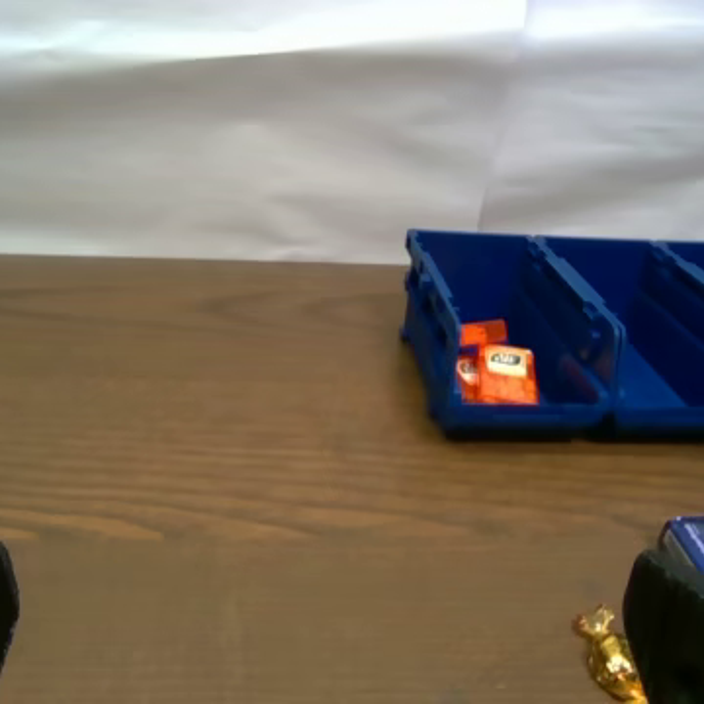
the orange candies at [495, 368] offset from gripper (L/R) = 102 mm to the right
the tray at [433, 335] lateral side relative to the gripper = right
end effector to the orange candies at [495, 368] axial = 300 mm
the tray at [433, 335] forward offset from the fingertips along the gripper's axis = 310 mm
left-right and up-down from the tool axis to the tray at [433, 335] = 62 mm to the right, then 101 mm down
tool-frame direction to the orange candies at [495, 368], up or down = down
